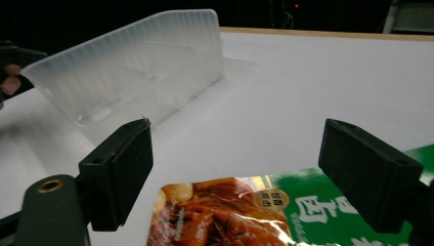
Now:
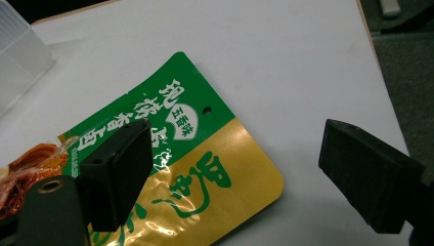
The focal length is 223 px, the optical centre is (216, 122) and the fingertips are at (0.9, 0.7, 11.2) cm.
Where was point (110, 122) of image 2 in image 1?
[339, 197]
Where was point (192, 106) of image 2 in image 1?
out of view
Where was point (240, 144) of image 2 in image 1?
out of view
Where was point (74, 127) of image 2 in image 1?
[273, 175]
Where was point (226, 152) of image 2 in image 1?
out of view
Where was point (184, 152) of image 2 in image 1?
out of view
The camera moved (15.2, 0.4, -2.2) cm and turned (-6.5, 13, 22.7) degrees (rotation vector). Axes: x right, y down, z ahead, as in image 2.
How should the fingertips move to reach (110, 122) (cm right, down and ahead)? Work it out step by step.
Match in image 1: (339, 197)
Lens distortion: small
With the camera's turn undone = (339, 197) rotated by (6.5, -13, -22.7) degrees = (291, 127)
Shift in x = 291 - 110 = 181 px
Pixels from centre = 291 - 216 = 75 px
Depth = (focal length · move right - pixels from centre · move ahead) / shift = (223 · 15.2 - 75 · (-2.2)) / 181 = (3389.6 - (-165)) / 181 = 3554.6 / 181 = 19.6 cm
Right of the camera = (x - centre x) · depth / focal length = (110 - 216) · 19.6 / 223 = -9.3 cm
Down from the camera = (y - centre y) · depth / focal length = (122 - 122) · 19.6 / 223 = 0.0 cm
Offset = (right, down, depth) - fingertips = (-9.3, 0.0, 19.6) - (0.9, 0.7, 11.2) = (-10.2, -0.7, 8.4) cm
Between the fingers? no
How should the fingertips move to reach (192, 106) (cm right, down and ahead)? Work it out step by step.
Match in image 1: out of view, so can't triangulate
Estimated depth ≈ 17.4 cm
Right of the camera = (x - centre x) · depth / focal length = (192 - 216) · 17.4 / 223 = -1.9 cm
Down from the camera = (y - centre y) · depth / focal length = (106 - 122) · 17.4 / 223 = -1.2 cm
Offset = (right, down, depth) - fingertips = (-1.9, -1.2, 17.4) - (0.9, 0.7, 11.2) = (-2.8, -1.9, 6.2) cm
Between the fingers? no
